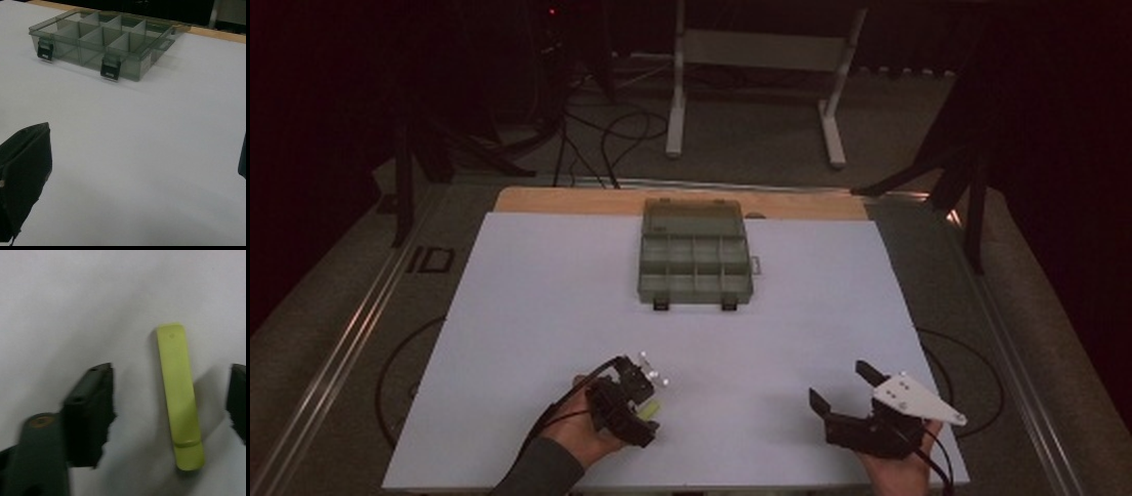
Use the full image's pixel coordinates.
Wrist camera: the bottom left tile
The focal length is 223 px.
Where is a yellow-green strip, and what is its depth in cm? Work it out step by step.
Pixel: (179, 399)
Opposite edges: (169, 324), (191, 470)
Span in pixels = √((191 - 169)² + (470 - 324)²) = 148 px
Real span ≈ 6.8 cm
Depth = focal length × real span / span in pixels = 223 × 6.8 / 148 = 10.2 cm
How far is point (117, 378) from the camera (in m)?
0.12
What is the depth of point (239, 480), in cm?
11.2
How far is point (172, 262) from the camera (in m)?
0.12
